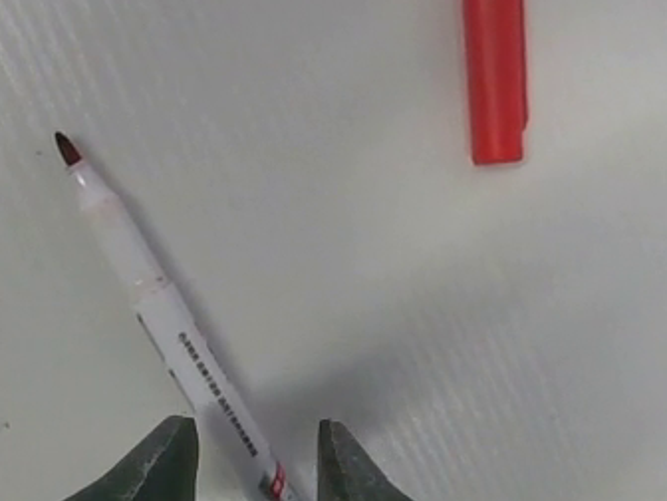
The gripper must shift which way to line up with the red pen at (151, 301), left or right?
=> left
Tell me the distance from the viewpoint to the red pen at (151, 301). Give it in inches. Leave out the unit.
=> 6.4
